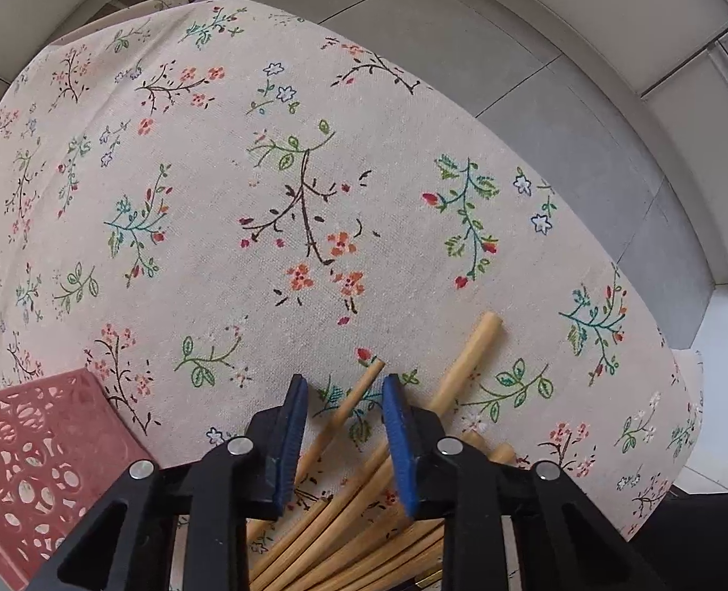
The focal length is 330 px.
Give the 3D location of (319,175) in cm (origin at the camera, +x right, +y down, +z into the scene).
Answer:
(-1.8, -4.8, 12.5)

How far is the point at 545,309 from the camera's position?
124mm

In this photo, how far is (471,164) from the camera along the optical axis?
12.5 centimetres

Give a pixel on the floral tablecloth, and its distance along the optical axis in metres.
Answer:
(219,212), 0.124 metres

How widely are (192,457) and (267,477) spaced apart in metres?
0.082

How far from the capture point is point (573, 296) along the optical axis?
12.4cm

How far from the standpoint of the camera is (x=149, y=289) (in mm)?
124

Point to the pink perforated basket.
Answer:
(12, 467)

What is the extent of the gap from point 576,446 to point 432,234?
123 millimetres

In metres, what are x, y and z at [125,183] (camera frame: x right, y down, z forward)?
(-0.117, -0.057, 0.125)

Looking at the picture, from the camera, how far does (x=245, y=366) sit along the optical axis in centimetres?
12.3

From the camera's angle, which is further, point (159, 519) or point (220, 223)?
point (220, 223)

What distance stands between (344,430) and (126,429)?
0.363 feet

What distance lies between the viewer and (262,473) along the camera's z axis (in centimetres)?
7.1

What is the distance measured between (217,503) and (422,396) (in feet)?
0.286

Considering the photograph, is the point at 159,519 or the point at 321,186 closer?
the point at 159,519

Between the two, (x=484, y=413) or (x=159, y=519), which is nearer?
(x=159, y=519)

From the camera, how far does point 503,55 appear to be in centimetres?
39.5

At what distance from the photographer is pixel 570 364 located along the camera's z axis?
123 millimetres
